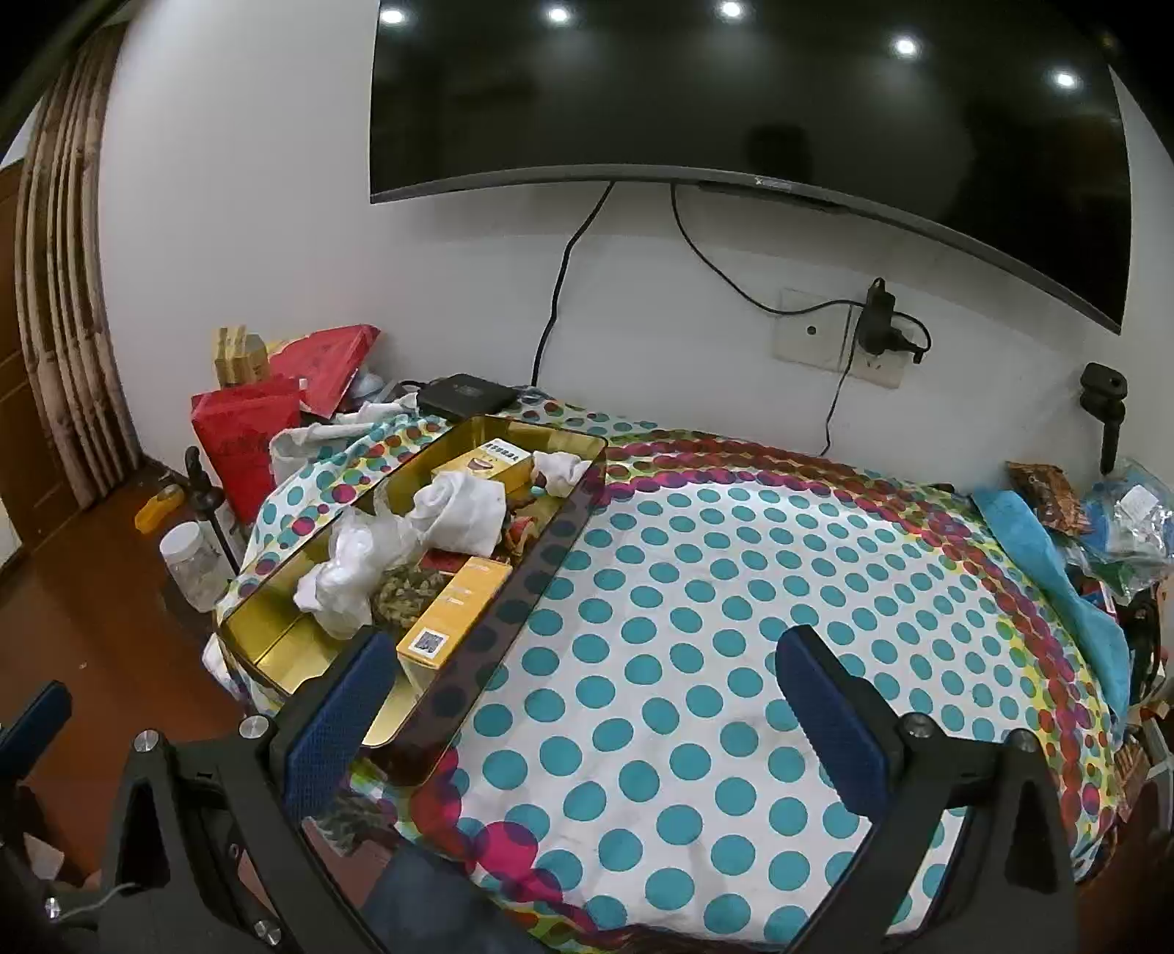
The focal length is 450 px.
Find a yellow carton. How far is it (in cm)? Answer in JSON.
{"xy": [454, 610], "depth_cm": 24.3}
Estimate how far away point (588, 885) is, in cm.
16.4
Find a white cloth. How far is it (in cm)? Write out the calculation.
Position in the image: (458, 514)
Endpoints: (413, 502), (503, 520)
Size in the image = sqrt((503 - 413)^2 + (520 - 502)^2) = 92 px
Actual size: about 6.4 cm
Depth = focal length * actual size / size in the image = 450 * 6.4 / 92 = 31.3 cm
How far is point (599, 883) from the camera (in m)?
0.165
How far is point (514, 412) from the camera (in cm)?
59.8
